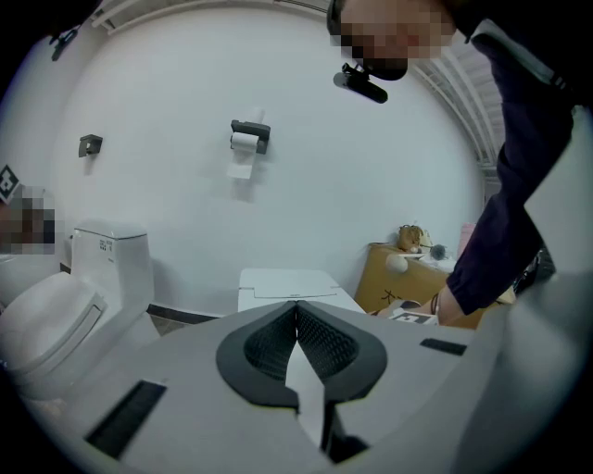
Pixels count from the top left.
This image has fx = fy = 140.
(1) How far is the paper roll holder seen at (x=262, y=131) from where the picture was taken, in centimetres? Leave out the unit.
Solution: 50.6
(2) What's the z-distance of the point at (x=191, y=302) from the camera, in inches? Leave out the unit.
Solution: 25.5
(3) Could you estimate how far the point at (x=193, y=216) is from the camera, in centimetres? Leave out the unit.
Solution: 56.8
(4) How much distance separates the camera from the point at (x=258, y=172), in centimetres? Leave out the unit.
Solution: 59.8
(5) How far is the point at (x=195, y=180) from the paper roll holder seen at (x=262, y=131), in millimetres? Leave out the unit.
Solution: 374
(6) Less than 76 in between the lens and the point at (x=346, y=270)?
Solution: Yes.
